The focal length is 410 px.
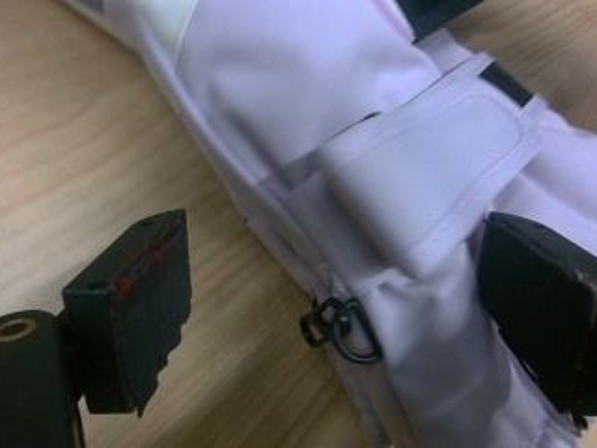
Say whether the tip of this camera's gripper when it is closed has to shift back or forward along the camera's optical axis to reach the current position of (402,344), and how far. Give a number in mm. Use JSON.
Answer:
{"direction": "back", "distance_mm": 23}

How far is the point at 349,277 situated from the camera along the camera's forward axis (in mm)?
93

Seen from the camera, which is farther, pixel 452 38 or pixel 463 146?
pixel 452 38

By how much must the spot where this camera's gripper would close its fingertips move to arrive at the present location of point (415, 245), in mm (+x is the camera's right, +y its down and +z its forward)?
(16, -3, -27)

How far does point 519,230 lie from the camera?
0.086 m

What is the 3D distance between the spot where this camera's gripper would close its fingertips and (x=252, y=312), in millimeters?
31

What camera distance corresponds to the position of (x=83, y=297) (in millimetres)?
62

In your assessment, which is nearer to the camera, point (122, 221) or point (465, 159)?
point (465, 159)

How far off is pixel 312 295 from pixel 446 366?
0.141 feet

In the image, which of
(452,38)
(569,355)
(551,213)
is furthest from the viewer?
(452,38)

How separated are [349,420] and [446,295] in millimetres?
50

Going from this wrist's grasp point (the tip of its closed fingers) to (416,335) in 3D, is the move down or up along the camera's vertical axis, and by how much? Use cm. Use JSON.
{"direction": "down", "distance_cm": 1.7}

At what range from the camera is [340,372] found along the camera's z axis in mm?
118

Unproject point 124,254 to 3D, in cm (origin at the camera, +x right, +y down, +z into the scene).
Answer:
(-3.2, 0.6, 7.4)

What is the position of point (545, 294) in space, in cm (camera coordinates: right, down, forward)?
(4.6, 1.3, 7.5)

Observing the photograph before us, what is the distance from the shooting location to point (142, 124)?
0.137 metres

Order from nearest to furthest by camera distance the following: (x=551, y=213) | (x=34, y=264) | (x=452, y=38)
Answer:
(x=34, y=264)
(x=551, y=213)
(x=452, y=38)

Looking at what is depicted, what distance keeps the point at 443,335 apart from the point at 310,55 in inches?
2.76

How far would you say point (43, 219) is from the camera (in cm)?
11.7

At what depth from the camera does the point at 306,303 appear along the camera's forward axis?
12.7 centimetres

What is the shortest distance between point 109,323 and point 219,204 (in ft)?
0.243

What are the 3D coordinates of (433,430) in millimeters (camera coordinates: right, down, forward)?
(30, 46, 90)

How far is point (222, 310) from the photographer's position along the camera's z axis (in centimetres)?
12.0

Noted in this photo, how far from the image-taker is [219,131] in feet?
0.326

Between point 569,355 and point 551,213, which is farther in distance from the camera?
point 551,213

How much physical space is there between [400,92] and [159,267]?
0.221 feet
